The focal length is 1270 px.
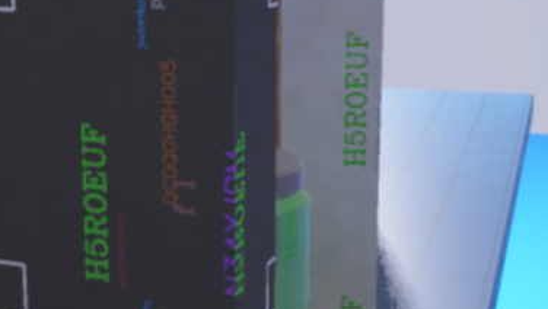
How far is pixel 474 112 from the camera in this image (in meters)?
1.55

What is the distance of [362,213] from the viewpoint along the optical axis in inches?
31.39

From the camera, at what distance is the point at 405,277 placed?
959 millimetres

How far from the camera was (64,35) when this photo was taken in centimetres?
57.6

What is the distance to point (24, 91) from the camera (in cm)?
59.0

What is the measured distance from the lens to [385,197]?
1.18 metres

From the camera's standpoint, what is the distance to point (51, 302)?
0.61 meters

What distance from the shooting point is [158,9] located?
0.56 m
